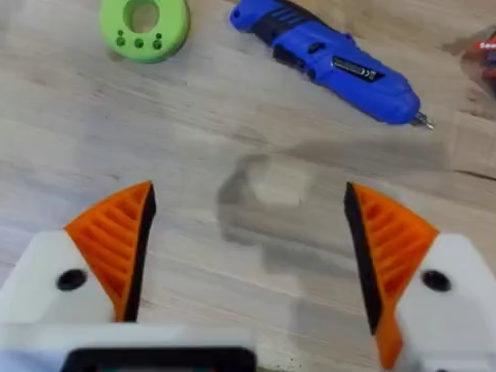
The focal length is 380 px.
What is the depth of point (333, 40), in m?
0.36
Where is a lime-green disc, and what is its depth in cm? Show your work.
Pixel: (149, 47)
Edges: (102, 31), (187, 31)
Span in pixels = 187 − 102 = 85 px
Physical span ≈ 8.6 cm
Depth = focal length × physical span ÷ span in pixels = 380 × 8.6 ÷ 85 = 38.4 cm
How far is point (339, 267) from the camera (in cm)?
40.8
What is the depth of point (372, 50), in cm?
39.3
